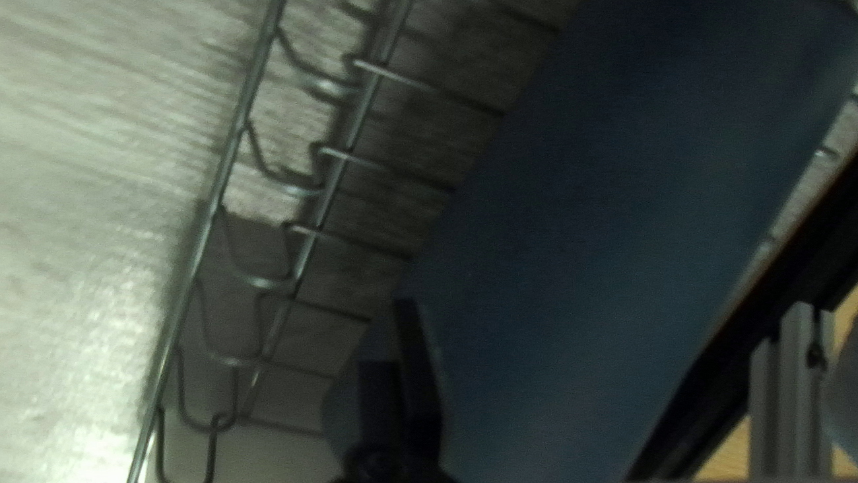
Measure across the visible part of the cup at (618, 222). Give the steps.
True size ≈ 7.5 cm
Edge pixels: (490, 146), (733, 290)
Apparent size = √((733 - 490)² + (290 - 146)²) = 282 px
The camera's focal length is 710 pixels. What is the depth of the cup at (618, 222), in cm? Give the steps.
Depth = focal length × true size / apparent size = 710 × 7.5 / 282 = 18.9 cm
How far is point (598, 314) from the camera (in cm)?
18.0
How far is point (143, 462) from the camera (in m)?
0.28
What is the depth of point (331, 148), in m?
0.22
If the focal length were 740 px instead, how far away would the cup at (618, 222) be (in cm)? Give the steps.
Depth = focal length × true size / apparent size = 740 × 7.5 / 282 = 19.7 cm
